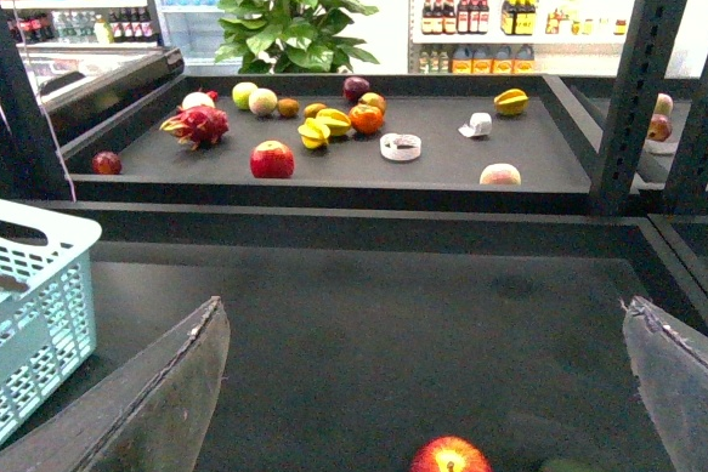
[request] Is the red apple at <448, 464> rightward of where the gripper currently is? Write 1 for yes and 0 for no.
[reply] 1
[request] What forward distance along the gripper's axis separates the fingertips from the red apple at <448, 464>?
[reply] 19.3 cm ahead.
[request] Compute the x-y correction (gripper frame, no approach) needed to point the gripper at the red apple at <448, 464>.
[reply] You'd move 6.0 cm right and 37.5 cm down.
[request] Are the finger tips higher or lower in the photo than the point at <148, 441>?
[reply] The finger tips are higher in the photo.
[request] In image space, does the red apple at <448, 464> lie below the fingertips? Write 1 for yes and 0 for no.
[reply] 1.
